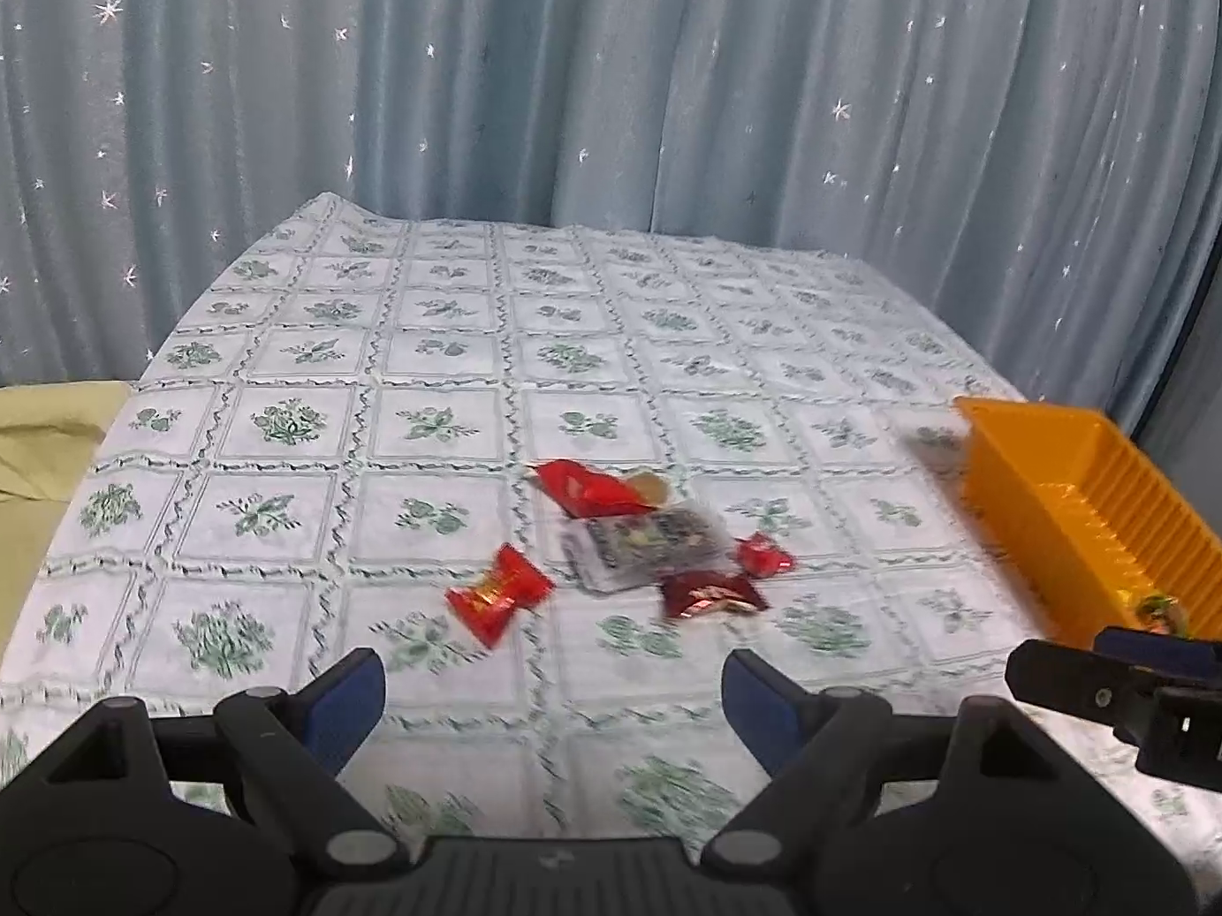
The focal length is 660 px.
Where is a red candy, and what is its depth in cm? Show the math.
Position in the image: (583, 492)
Edge pixels: (537, 475), (638, 513)
Size in the image = sqrt((638 - 537)^2 + (513 - 475)^2) = 108 px
Physical size ≈ 6.2 cm
Distance from the camera = focal length * physical size / size in the image = 660 * 6.2 / 108 = 37.9 cm
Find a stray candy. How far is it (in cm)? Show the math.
Position in the image: (515, 583)
Edge pixels: (464, 624), (530, 562)
Size in the image = sqrt((530 - 464)^2 + (624 - 562)^2) = 91 px
Physical size ≈ 4.4 cm
Distance from the camera = focal length * physical size / size in the image = 660 * 4.4 / 91 = 31.9 cm
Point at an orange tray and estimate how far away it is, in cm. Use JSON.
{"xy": [1080, 508], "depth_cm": 43.6}
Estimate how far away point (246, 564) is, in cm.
32.0
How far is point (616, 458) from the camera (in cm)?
42.0
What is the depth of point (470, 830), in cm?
23.0
